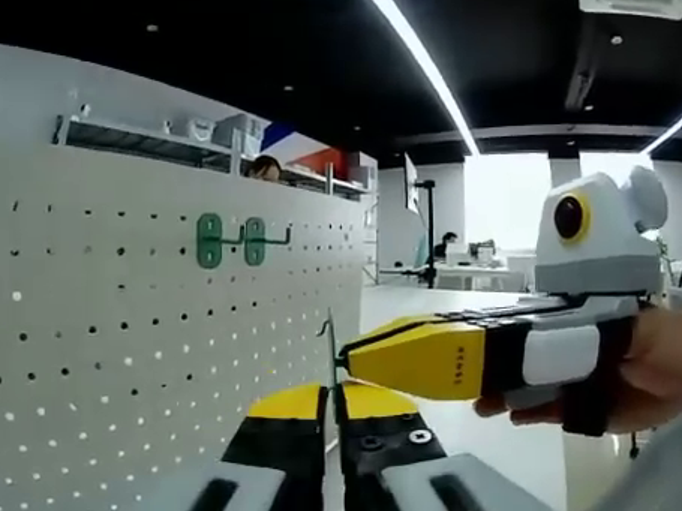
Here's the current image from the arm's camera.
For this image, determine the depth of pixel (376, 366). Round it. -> 11 cm.
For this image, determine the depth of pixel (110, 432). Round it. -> 16 cm.
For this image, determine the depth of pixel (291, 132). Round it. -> 408 cm.
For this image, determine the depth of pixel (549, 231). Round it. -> 16 cm.
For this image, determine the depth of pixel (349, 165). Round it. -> 457 cm.
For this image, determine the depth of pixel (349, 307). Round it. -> 45 cm.
